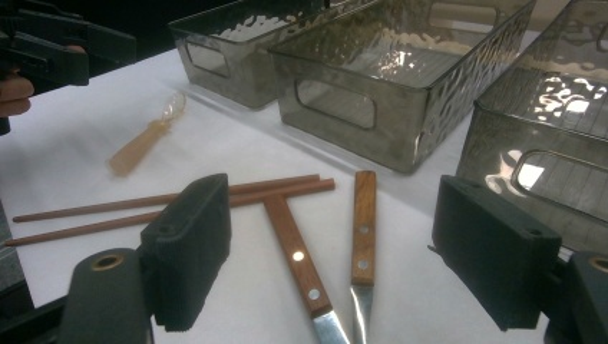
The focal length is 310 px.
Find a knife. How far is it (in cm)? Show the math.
Pixel: (326, 323)
Endpoints: (294, 276), (315, 267)
Apparent span = √((315 - 294)² + (276 - 267)²) = 23 px
True span ≈ 1.3 cm
Depth = focal length × true span / apparent span = 310 × 1.3 / 23 = 17.5 cm
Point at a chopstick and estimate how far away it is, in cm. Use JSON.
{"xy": [304, 188], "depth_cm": 24.5}
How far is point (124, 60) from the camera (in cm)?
28.2
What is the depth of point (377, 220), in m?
0.220
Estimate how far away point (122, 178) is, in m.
0.284
